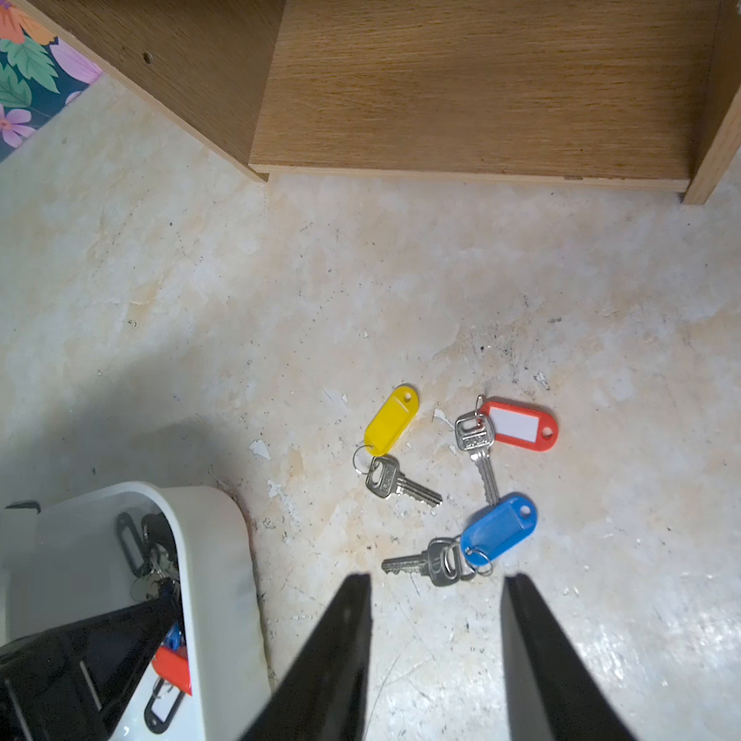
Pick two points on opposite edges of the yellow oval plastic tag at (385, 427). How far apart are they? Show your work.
Actual size ~ 4.8 cm
Opposite edges: (369, 450), (414, 389)
Size in the image = sqrt((414 - 369)**2 + (450 - 389)**2) = 76 px
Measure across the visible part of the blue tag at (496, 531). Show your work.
Actual size ~ 5.0 cm
Opposite edges: (465, 558), (532, 502)
Size in the image = sqrt((532 - 465)**2 + (558 - 502)**2) = 87 px
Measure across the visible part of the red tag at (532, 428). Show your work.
Actual size ~ 3.9 cm
Opposite edges: (490, 418), (557, 435)
Size in the image = sqrt((557 - 490)**2 + (435 - 418)**2) = 69 px
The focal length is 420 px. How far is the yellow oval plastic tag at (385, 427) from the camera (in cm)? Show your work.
Distance = focal length * actual size / size in the image = 420 * 4.8 / 76 = 26.5 cm
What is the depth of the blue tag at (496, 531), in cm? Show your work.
Distance = focal length * actual size / size in the image = 420 * 5.0 / 87 = 24.1 cm
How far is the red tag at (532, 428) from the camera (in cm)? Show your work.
Distance = focal length * actual size / size in the image = 420 * 3.9 / 69 = 23.7 cm
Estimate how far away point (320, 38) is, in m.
0.305
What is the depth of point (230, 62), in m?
0.285
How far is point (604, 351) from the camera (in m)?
0.238
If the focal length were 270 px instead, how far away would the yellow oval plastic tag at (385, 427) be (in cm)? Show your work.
Distance = focal length * actual size / size in the image = 270 * 4.8 / 76 = 17.1 cm
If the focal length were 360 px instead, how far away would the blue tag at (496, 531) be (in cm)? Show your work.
Distance = focal length * actual size / size in the image = 360 * 5.0 / 87 = 20.7 cm
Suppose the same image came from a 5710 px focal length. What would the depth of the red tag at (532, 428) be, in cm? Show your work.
Distance = focal length * actual size / size in the image = 5710 * 3.9 / 69 = 322.7 cm
